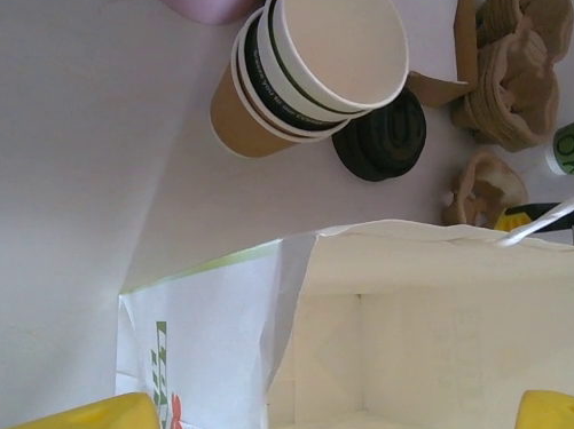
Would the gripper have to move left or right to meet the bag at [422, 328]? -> Right.
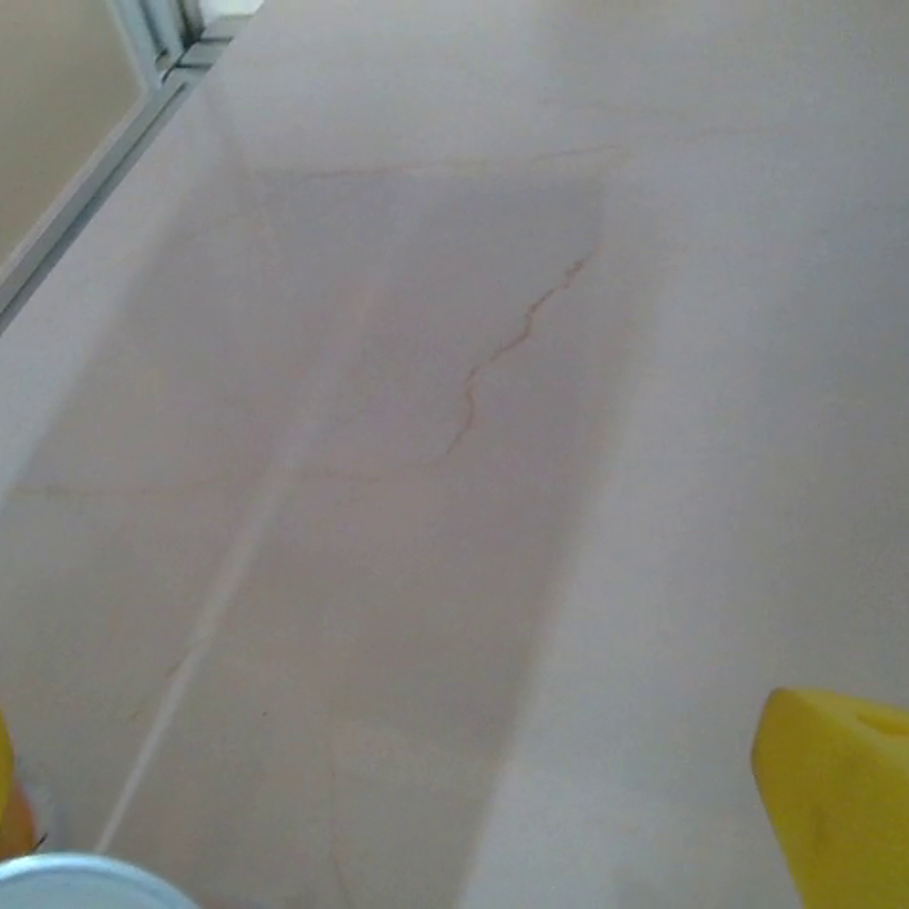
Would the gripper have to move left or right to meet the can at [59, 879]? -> Left.
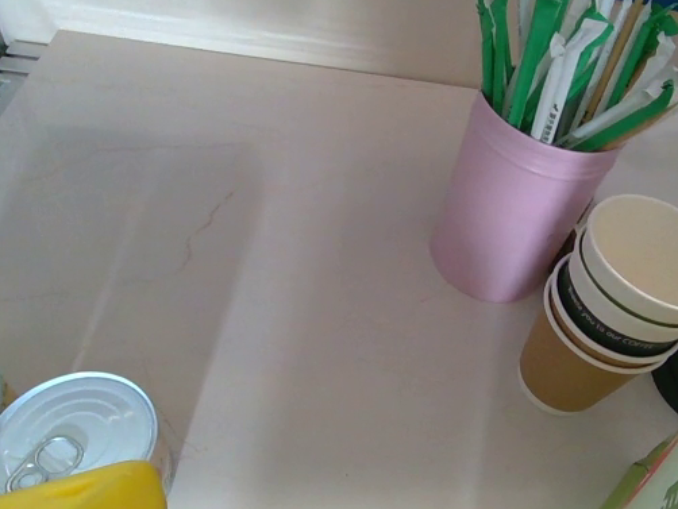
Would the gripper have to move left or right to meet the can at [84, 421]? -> Left.
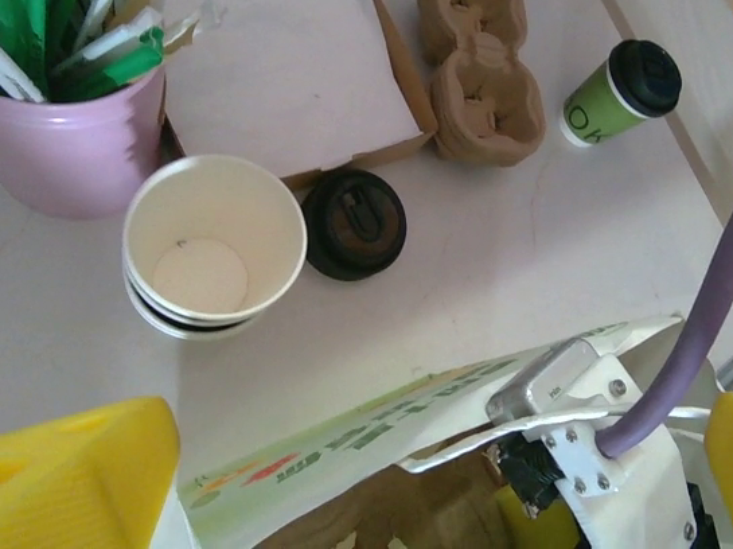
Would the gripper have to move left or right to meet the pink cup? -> Left.
